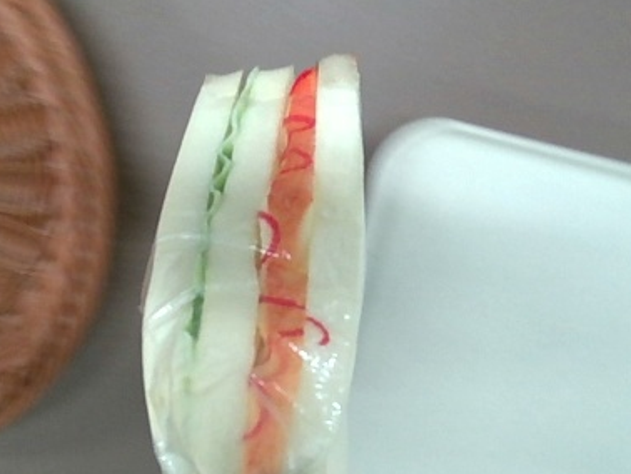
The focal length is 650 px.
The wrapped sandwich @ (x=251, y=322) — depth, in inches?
Maybe 5.4in.
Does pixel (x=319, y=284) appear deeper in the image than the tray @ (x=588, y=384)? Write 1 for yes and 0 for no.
0
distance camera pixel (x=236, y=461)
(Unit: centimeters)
Roughly 12.5cm from the viewpoint.
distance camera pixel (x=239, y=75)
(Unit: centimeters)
I'd estimate 18.4cm.
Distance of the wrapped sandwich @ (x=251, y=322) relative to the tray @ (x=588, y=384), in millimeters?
Close to 293mm.
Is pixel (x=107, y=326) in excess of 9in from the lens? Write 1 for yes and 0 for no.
1
